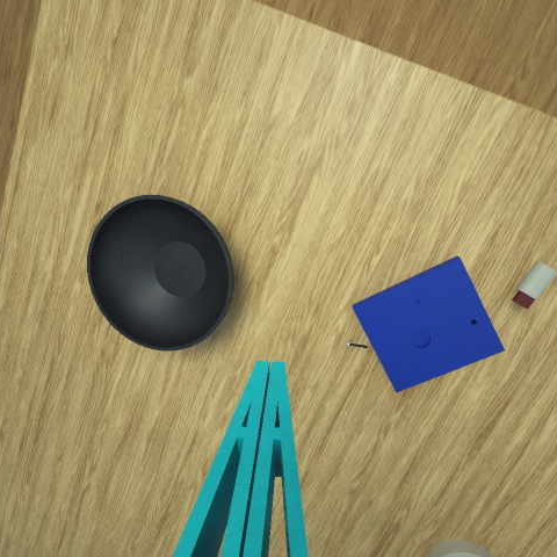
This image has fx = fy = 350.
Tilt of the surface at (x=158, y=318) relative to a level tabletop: 37°
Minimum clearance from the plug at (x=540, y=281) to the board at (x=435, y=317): 29 mm
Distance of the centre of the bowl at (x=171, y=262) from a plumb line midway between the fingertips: 205 mm
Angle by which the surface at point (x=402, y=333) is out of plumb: 90°
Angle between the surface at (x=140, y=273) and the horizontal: 29°
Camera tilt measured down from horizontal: 72°
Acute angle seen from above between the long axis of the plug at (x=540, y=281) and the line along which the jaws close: 62°
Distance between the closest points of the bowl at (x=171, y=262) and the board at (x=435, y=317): 137 mm
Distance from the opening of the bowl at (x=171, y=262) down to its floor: 48 mm
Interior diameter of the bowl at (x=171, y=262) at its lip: 171 mm
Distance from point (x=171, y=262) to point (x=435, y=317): 327 mm
